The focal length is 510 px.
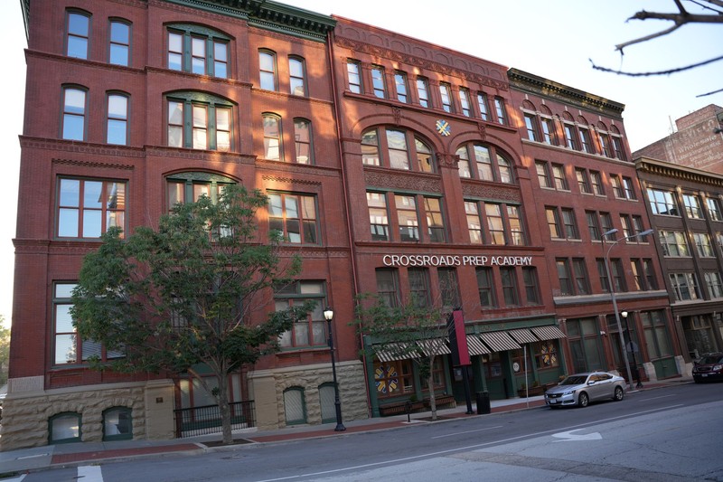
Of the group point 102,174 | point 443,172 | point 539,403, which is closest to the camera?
point 102,174

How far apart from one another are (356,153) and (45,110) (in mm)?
14738

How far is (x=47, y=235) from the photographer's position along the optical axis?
20.1 m

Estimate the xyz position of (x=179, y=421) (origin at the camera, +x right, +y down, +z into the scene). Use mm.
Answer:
(-7309, 7255, 20438)

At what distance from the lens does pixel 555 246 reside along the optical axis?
116ft

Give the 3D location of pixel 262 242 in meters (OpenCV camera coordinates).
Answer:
(-4.70, 0.09, 24.19)

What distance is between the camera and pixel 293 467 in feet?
40.3

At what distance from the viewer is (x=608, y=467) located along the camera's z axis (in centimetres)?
958

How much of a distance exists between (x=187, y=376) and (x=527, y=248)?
73.0 feet

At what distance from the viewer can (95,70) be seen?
23.0 meters

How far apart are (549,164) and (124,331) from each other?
103ft

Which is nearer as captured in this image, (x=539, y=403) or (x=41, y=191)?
(x=41, y=191)

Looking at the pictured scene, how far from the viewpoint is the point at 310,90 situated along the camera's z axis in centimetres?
2855

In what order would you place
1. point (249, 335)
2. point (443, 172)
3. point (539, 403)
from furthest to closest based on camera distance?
point (443, 172), point (539, 403), point (249, 335)

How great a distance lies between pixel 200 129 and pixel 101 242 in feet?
23.6

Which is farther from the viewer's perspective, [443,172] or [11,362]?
[443,172]

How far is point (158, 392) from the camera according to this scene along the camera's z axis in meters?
20.4

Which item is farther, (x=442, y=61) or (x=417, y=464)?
(x=442, y=61)

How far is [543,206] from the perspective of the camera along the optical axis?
117 feet

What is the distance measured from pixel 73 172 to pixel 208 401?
36.8ft

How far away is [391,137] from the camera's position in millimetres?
30641

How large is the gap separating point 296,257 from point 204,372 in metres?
6.91

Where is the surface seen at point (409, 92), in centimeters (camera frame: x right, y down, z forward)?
(305, -935, 3212)
